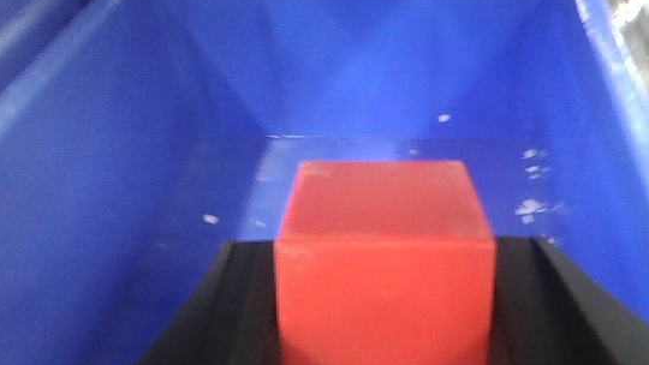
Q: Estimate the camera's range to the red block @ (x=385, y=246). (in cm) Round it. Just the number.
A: 9
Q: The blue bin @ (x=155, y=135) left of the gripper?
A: yes
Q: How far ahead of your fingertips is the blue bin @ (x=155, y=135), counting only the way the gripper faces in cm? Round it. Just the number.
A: 33
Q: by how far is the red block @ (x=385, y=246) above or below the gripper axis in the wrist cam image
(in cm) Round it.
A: up 2
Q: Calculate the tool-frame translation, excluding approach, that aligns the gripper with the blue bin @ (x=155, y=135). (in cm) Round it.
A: left 17; down 11
